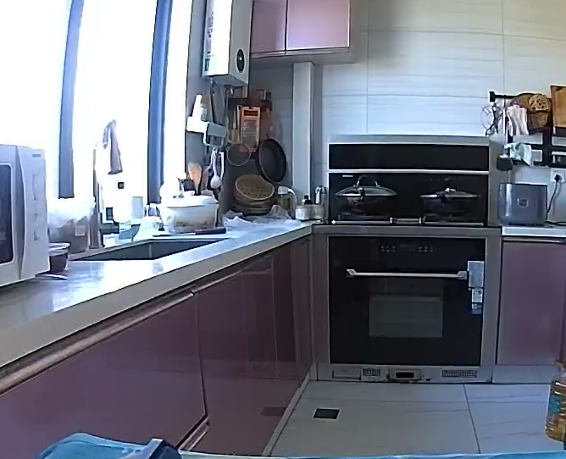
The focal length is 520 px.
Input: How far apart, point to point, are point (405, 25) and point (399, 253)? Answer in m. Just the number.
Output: 1.414
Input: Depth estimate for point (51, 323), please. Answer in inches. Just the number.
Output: 26.9
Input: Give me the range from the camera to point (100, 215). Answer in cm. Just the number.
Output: 163.0
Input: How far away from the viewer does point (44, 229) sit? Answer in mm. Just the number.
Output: 959
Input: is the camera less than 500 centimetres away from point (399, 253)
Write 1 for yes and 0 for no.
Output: 1
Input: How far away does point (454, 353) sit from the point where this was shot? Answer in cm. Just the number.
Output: 240.8
